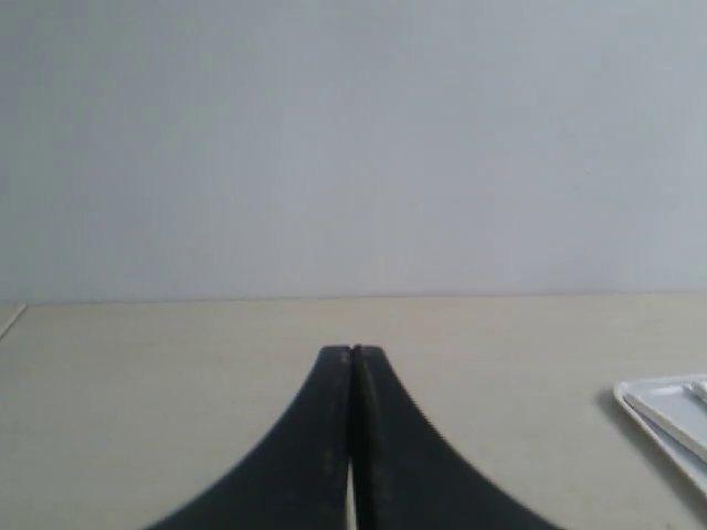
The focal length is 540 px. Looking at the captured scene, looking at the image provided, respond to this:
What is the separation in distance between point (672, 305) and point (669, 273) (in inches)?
1.97

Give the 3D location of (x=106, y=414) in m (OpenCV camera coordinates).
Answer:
(-0.251, 0.179, 0.563)

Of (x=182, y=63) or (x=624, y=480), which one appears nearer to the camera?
(x=624, y=480)

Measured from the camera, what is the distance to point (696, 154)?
73.7cm

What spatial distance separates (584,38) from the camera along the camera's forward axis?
25.88 inches

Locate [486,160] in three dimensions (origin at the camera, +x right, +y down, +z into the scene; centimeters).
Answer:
(17.7, -10.5, 71.4)

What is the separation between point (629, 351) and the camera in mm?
689

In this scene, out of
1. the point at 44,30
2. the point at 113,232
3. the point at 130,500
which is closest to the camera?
the point at 130,500

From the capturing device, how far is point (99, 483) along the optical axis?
1.592 feet

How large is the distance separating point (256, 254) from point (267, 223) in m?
0.049

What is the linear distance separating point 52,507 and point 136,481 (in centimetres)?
6.7

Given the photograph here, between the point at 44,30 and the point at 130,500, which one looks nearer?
the point at 130,500

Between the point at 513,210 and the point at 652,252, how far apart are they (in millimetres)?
228

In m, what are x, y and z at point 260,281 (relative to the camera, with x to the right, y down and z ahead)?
(-0.128, 0.057, 0.763)

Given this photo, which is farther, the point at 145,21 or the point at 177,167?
the point at 177,167

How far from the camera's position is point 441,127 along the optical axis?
0.689 meters

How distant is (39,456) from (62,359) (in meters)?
0.155

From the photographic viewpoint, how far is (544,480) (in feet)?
1.644

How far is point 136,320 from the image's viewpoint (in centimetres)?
72.2

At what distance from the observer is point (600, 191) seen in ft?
2.455

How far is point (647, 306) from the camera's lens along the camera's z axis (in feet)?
2.590

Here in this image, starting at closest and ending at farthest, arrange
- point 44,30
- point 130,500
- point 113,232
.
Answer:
point 130,500
point 44,30
point 113,232

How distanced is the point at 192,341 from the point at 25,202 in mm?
272
